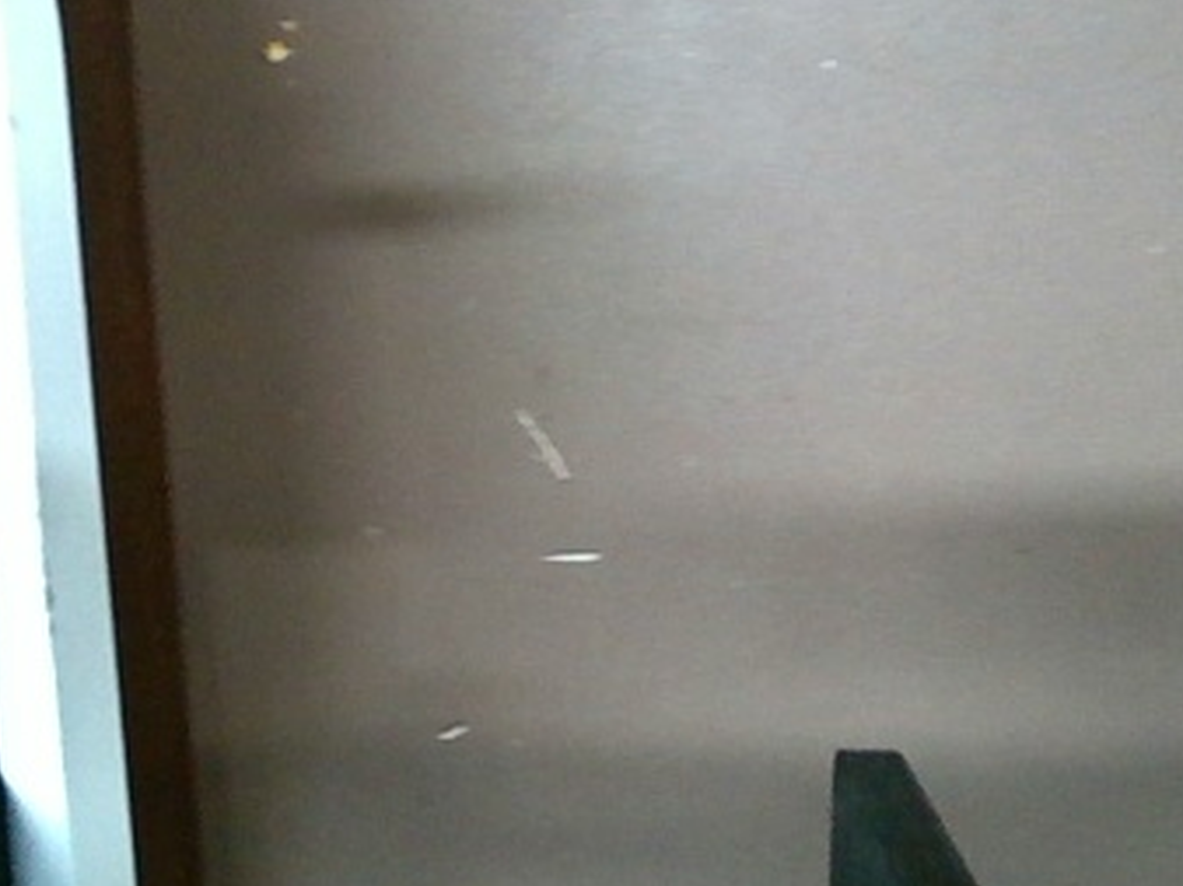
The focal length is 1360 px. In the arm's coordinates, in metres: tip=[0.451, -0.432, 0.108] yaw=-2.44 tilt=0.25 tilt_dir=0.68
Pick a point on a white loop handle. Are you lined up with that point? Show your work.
White loop handle: at (36, 467)
Spot straight below the gripper: (615, 528)
Offset right in the image ≈ -0.030 m
Offset up in the image ≈ 0.045 m
Image right, in the arm's axes = (cos(yaw), sin(yaw)) = (cos(-2.44), sin(-2.44)) = (-0.764, -0.645)
Image up, in the arm's axes = (-sin(yaw), cos(yaw)) = (0.645, -0.764)
Move = offset right × image right + offset up × image up = -0.030 × (-0.764, -0.645) + 0.045 × (0.645, -0.764) = (0.052, -0.015) m
Target = tip + move = (0.451, -0.432) + (0.052, -0.015) = (0.503, -0.447) m
Length of the move = √(0.052² + (-0.015)²) = 0.054 m
Lined up (within 0.02 m)? 0.054 ≥ 0.02, so no
